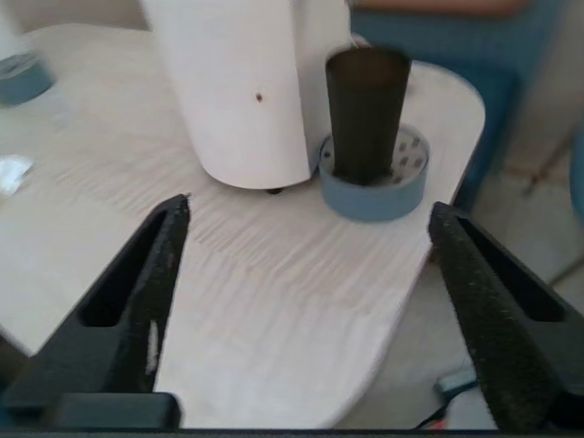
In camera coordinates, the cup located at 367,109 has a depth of thirty-eight centimetres.
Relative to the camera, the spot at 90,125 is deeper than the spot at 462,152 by twenty centimetres.
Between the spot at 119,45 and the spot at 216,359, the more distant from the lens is the spot at 119,45.
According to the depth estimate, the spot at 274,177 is forty-nine centimetres from the camera.
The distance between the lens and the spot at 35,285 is forty-seven centimetres.
